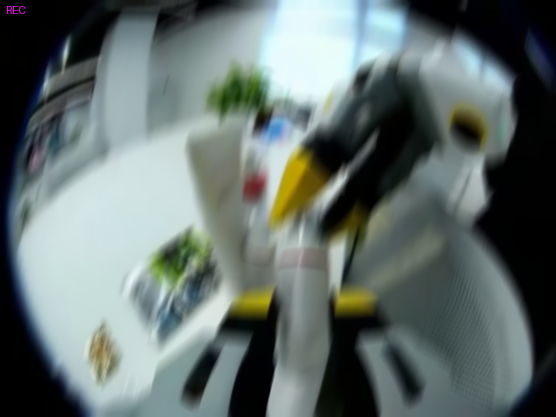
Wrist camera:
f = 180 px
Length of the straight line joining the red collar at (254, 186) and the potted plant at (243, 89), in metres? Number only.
0.841
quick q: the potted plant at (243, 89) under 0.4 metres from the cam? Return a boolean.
False
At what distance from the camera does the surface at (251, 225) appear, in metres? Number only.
0.149
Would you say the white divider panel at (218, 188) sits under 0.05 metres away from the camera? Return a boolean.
False
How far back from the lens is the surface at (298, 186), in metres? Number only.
0.105
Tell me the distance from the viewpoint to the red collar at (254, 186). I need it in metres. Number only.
0.170
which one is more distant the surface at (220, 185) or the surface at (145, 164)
surface at (145, 164)
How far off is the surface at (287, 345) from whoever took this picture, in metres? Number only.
0.091
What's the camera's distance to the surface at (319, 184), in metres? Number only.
0.107
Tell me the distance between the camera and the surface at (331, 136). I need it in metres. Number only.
0.099
